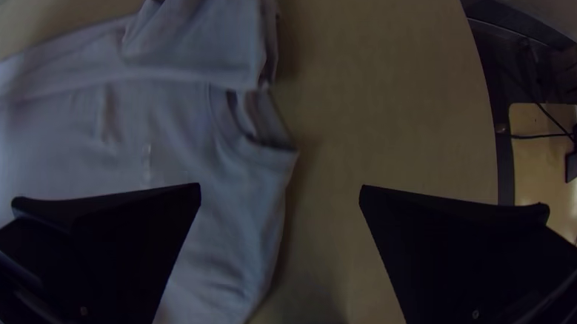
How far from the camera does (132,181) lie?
248mm

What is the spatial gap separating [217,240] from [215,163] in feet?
0.262

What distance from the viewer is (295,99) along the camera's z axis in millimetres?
261

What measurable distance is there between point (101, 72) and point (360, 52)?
0.327 meters

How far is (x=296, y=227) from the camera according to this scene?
257 millimetres

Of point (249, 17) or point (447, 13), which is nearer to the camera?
point (249, 17)

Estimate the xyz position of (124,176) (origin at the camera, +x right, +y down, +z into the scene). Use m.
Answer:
(-0.186, 0.023, 0.248)

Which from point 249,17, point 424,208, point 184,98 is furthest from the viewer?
point 184,98

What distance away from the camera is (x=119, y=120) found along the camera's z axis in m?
0.250

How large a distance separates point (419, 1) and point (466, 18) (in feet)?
0.297

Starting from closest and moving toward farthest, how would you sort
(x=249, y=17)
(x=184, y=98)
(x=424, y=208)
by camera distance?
(x=424, y=208) → (x=249, y=17) → (x=184, y=98)

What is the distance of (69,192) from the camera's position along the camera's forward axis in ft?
0.797

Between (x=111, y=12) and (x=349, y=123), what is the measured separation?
36.0 centimetres

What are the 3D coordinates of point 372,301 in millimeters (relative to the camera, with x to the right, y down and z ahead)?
(98, 168, 258)

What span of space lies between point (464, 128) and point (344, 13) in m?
0.212

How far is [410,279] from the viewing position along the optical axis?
0.237 feet

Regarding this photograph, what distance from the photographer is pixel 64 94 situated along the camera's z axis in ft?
0.798

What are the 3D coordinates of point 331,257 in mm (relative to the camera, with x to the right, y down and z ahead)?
(46, 103, 258)

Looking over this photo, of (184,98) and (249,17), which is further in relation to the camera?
(184,98)

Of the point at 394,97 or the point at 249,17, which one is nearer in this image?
the point at 249,17

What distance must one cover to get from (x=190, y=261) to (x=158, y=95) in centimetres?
18.8

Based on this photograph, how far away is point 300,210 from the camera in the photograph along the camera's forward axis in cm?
25.7

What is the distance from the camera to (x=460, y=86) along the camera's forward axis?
10.62 inches
